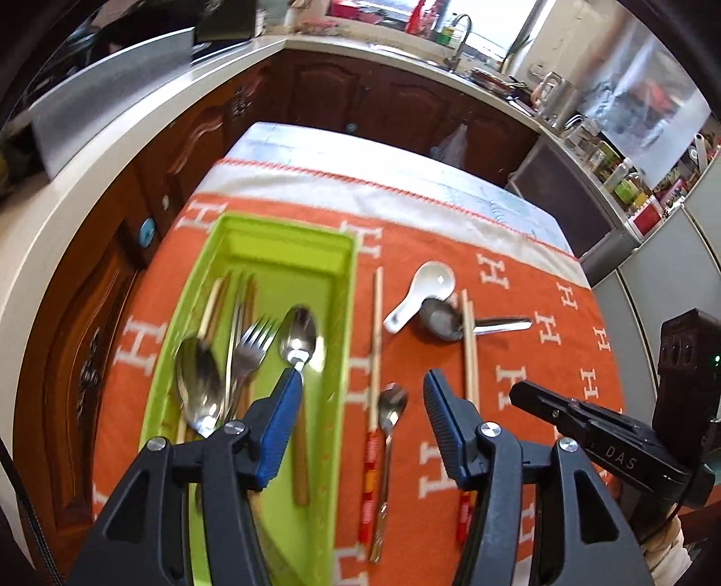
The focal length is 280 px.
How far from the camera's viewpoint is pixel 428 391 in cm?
10.6

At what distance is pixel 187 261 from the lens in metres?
0.219

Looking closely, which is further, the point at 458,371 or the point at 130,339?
the point at 458,371

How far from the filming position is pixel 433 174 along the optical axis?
0.412 metres

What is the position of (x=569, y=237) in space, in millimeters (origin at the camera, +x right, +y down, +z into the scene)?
(736, -241, 740)

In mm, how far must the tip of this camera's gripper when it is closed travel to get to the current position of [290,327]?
87

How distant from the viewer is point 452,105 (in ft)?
2.675

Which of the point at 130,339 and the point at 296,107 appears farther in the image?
the point at 296,107

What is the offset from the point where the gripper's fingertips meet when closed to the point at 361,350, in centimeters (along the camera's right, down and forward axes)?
(0.2, 0.0, 9.2)

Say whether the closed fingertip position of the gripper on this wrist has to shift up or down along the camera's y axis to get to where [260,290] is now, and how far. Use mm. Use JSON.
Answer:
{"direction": "up", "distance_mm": 49}

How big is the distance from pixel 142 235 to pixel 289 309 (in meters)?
0.269

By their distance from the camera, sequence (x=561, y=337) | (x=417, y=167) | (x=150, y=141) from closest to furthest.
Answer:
(x=150, y=141)
(x=561, y=337)
(x=417, y=167)

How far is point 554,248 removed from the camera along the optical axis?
1.366 feet

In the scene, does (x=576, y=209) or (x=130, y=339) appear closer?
(x=130, y=339)

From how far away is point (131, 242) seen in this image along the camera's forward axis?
0.262 m

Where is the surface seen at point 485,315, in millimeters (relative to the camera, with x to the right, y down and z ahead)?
(137, 10, 278)

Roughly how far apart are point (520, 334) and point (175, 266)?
0.368 meters

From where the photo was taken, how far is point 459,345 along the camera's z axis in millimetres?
250

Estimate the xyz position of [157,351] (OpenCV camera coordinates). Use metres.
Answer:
(-0.158, 0.035, 0.173)

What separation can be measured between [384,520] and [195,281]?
21.9 cm

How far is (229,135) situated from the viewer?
508mm

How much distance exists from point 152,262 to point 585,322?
0.584 meters

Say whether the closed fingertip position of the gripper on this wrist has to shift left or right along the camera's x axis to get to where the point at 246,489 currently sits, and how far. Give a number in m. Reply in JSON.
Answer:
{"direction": "left", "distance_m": 0.030}

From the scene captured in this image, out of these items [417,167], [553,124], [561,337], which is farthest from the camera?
[553,124]

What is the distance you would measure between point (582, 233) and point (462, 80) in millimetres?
724

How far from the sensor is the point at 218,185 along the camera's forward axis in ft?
0.902

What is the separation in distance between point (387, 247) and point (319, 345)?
136 mm
